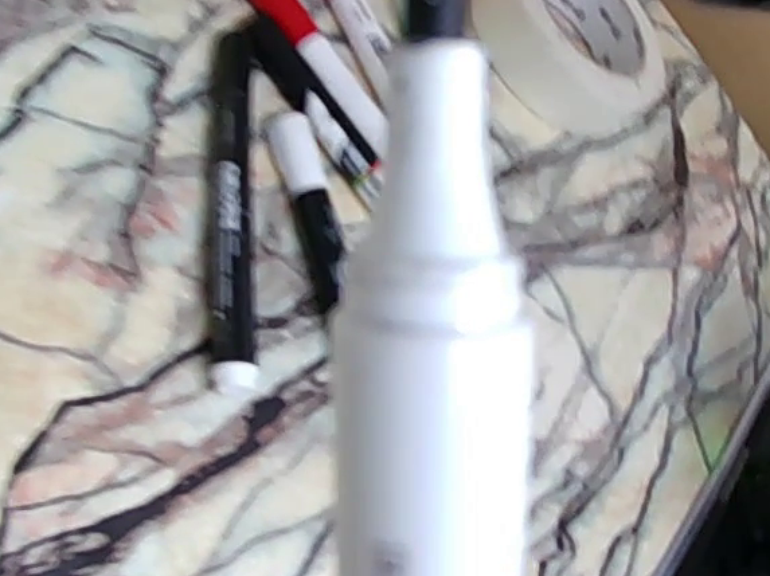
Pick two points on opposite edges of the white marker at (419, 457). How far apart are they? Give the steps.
Real size: about 1.4 cm
Edge pixels: (337, 457), (531, 457)
Size in pixels = 531 - 337 = 194 px
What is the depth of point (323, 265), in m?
0.327
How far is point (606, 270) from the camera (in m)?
0.444
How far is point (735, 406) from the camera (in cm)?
46.9
